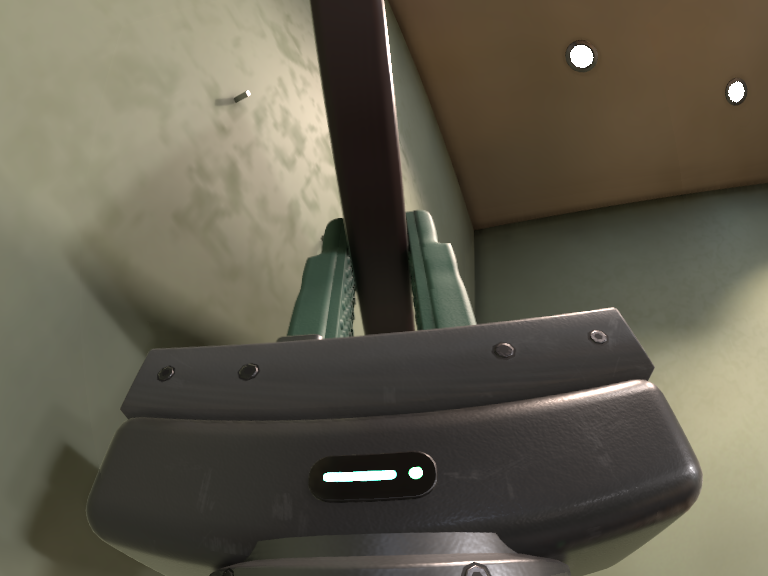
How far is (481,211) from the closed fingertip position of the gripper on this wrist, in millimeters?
1105

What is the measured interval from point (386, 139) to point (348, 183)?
0.72 inches

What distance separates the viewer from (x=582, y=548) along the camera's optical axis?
43 mm

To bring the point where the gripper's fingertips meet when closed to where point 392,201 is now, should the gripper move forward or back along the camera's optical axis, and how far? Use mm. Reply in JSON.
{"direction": "back", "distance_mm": 41}

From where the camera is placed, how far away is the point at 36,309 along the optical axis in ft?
0.371

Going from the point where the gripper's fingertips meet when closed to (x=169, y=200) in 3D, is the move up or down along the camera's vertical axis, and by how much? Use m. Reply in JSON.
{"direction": "up", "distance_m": 0.026}

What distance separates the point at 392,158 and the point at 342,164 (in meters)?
0.015

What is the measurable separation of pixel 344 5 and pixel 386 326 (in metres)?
0.114

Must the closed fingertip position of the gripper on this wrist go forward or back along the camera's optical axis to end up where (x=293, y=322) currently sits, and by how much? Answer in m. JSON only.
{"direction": "back", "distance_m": 0.058}

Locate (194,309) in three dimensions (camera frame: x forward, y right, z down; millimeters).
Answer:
(199, -106, 12)

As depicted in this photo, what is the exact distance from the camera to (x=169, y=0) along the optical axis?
184 millimetres

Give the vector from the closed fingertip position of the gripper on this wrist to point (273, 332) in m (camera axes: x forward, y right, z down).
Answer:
(0.099, -0.075, 0.053)

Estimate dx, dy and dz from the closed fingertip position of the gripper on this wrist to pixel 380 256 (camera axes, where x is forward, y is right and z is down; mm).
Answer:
(-29, 0, 12)

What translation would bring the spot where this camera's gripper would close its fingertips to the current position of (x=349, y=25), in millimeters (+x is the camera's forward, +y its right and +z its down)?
(-73, -8, -50)

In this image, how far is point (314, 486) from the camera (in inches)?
2.02

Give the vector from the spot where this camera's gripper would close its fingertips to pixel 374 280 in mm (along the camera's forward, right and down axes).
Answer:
(-23, -2, 20)

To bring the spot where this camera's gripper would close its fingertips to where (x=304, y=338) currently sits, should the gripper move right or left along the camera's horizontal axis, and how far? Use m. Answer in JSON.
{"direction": "left", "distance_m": 0.018}

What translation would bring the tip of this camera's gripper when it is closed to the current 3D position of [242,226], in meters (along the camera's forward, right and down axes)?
(0.084, -0.094, -0.019)

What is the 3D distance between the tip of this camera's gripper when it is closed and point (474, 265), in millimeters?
1023

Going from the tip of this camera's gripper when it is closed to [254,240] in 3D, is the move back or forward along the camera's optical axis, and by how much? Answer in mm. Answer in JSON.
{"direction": "forward", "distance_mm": 94}
